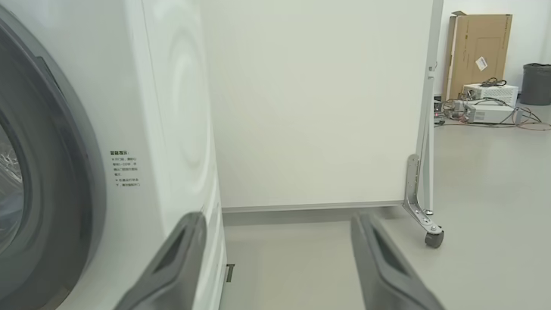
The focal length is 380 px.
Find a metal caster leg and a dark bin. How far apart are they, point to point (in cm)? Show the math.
Metal caster leg: pixel (434, 230), depth ≈ 98.9 cm
Dark bin: pixel (541, 75), depth ≈ 253.8 cm
Gap across the image ≈ 170.5 cm
Depth gap = 253.8 - 98.9 = 154.9 cm
Total distance = √(gap across the image² + depth gap²) = √(170.5² + 154.9²) = 230.4 cm
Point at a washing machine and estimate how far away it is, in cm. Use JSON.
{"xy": [0, 164], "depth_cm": 44.7}
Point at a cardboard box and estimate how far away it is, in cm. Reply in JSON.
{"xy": [480, 29], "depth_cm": 259.4}
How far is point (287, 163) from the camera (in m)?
1.084
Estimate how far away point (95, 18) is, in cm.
35.8
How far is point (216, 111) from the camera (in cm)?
103.4
